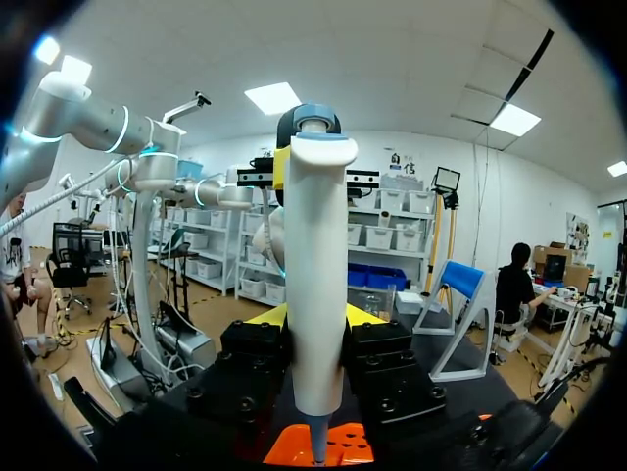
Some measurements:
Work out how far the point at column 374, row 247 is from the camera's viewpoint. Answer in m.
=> 2.09
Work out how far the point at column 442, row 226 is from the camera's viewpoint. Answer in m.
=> 2.36
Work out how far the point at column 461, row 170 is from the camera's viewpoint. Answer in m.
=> 2.33
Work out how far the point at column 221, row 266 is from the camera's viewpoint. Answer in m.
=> 3.16
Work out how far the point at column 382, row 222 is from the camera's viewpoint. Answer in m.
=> 1.99
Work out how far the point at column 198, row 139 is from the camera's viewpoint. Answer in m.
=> 3.49
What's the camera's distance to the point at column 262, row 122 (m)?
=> 2.86
